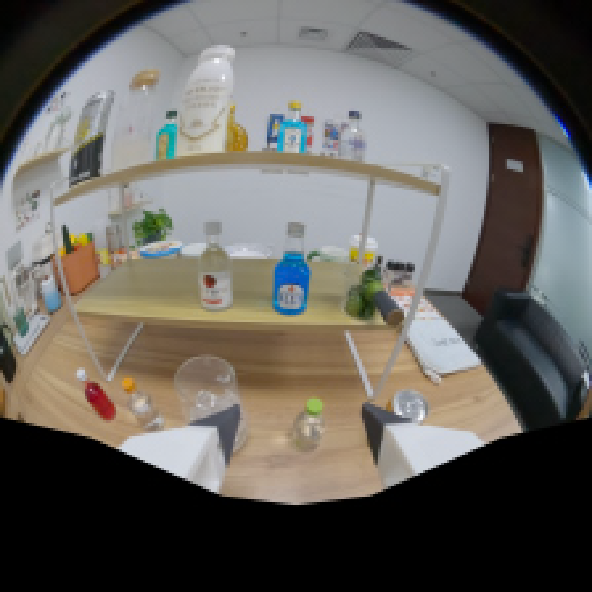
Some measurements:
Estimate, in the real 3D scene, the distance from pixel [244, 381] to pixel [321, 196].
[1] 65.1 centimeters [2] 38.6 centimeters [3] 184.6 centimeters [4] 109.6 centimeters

3

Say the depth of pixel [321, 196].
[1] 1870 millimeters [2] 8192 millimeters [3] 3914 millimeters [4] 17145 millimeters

1

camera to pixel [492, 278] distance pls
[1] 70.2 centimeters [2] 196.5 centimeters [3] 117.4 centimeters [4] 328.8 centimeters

2

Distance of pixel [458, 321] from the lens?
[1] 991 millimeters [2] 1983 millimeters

2

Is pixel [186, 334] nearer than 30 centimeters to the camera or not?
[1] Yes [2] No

2

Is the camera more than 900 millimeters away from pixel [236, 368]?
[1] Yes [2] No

2

